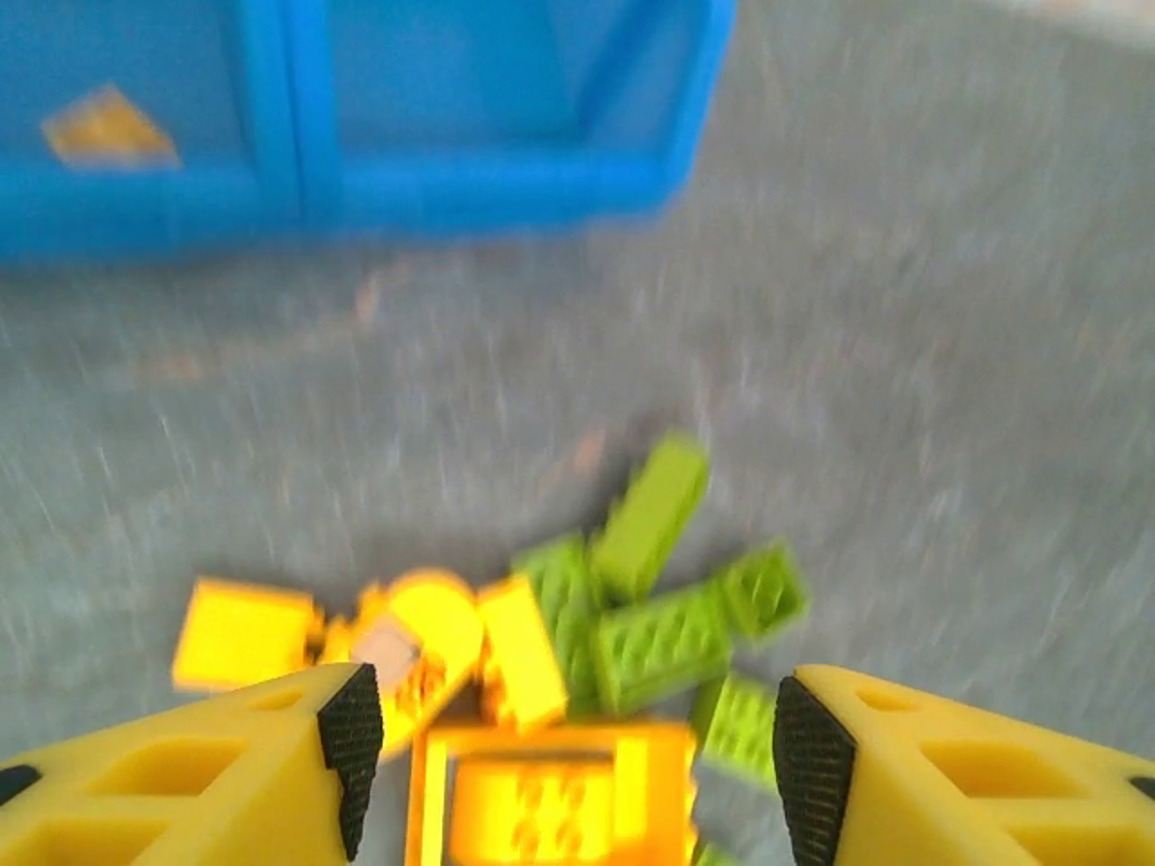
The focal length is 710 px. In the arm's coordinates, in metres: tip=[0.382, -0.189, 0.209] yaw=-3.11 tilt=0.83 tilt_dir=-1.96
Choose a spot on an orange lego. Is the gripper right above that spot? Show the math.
Orange lego: at (524, 686)
Where the gripper would land: (392, 667)
Offset right in the image ≈ 0.045 m
Offset up in the image ≈ -0.007 m
Image right, in the arm's axes = (cos(yaw), sin(yaw)) = (cos(-3.11), sin(-3.11)) = (-1.000, -0.032)
Image up, in the arm's axes = (-sin(yaw), cos(yaw)) = (0.032, -1.000)
Move = offset right × image right + offset up × image up = 0.045 × (-1.000, -0.032) + (-0.007) × (0.032, -1.000) = (-0.045, 0.006) m
New position = tip + move = (0.382, -0.189) + (-0.045, 0.006) = (0.337, -0.183) m
Distance to move = √((-0.045)² + 0.006²) = 0.045 m
Lined up (within 0.02 m)? 0.045 ≥ 0.02, so no
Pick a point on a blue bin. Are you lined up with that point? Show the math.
Blue bin: at (318, 116)
Where the gripper would land: (392, 667)
Offset right in the image ≈ -0.041 m
Offset up in the image ≈ 0.165 m
Image right, in the arm's axes = (cos(yaw), sin(yaw)) = (cos(-3.11), sin(-3.11)) = (-1.000, -0.032)
Image up, in the arm's axes = (-sin(yaw), cos(yaw)) = (0.032, -1.000)
Move = offset right × image right + offset up × image up = -0.041 × (-1.000, -0.032) + 0.165 × (0.032, -1.000) = (0.046, -0.164) m
New position = tip + move = (0.382, -0.189) + (0.046, -0.164) = (0.428, -0.353) m
Distance to move = √(0.046² + (-0.164)²) = 0.170 m
Lined up (within 0.02 m)? 0.170 ≥ 0.02, so no
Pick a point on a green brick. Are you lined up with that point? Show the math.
Green brick: at (731, 717)
Where the gripper would land: (392, 667)
Offset right in the image ≈ 0.137 m
Offset up in the image ≈ -0.022 m
Image right, in the arm's axes = (cos(yaw), sin(yaw)) = (cos(-3.11), sin(-3.11)) = (-1.000, -0.032)
Image up, in the arm's axes = (-sin(yaw), cos(yaw)) = (0.032, -1.000)
Move = offset right × image right + offset up × image up = 0.137 × (-1.000, -0.032) + (-0.022) × (0.032, -1.000) = (-0.138, 0.018) m
New position = tip + move = (0.382, -0.189) + (-0.138, 0.018) = (0.244, -0.171) m
Distance to move = √((-0.138)² + 0.018²) = 0.139 m
Lined up (within 0.02 m)? 0.139 ≥ 0.02, so no
